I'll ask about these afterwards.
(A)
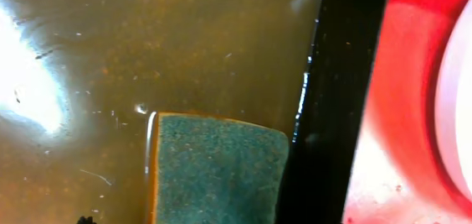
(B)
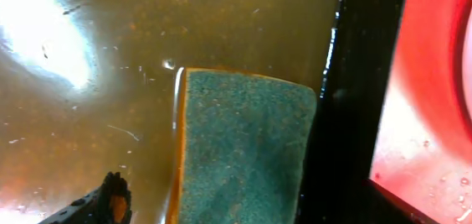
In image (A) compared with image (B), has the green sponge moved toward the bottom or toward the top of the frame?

toward the bottom

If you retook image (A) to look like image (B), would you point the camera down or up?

down

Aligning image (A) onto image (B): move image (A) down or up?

up

